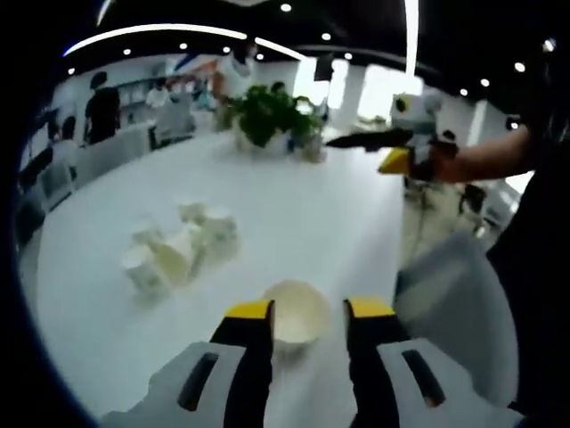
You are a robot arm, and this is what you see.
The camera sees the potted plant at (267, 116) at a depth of 608 millimetres.
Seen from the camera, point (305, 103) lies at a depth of 672 millimetres.
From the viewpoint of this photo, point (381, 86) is 3563 millimetres away.
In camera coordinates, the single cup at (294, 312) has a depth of 171 millimetres.
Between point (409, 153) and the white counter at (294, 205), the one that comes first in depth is point (409, 153).
